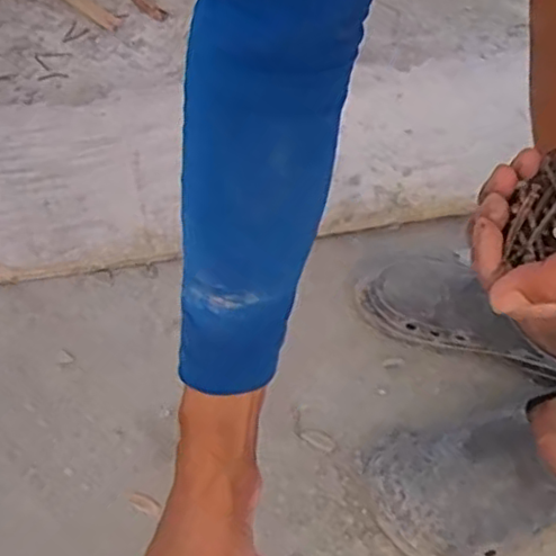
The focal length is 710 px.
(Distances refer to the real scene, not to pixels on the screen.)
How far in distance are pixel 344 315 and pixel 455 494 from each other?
0.216 metres

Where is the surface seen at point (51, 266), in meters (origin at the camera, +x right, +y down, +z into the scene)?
(-0.250, -0.013, 0.773)

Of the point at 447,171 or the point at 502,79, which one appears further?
the point at 502,79

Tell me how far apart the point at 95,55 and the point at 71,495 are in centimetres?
67.7

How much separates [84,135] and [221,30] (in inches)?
24.87

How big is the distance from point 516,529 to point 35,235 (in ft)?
1.842

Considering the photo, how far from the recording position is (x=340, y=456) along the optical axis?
68.5cm

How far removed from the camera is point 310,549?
63.7 centimetres

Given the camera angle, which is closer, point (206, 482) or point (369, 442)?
point (206, 482)

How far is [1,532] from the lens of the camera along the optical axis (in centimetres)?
62.5

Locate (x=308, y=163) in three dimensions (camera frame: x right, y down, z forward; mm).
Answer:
(16, -58, 356)

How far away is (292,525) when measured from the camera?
2.127 feet

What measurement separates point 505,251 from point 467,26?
939mm

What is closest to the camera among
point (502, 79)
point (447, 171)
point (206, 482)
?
point (206, 482)

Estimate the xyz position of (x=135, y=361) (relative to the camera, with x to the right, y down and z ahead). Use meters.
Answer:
(-0.146, 0.085, 0.732)

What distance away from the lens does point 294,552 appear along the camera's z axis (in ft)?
2.083

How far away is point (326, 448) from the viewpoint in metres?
0.690

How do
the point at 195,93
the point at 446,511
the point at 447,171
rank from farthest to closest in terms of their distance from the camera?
the point at 447,171 → the point at 446,511 → the point at 195,93

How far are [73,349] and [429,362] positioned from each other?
0.365 metres

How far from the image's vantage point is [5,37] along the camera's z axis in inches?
41.51

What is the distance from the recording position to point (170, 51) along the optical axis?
3.491 feet

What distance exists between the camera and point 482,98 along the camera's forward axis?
998 millimetres

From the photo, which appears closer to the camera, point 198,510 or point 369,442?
point 198,510
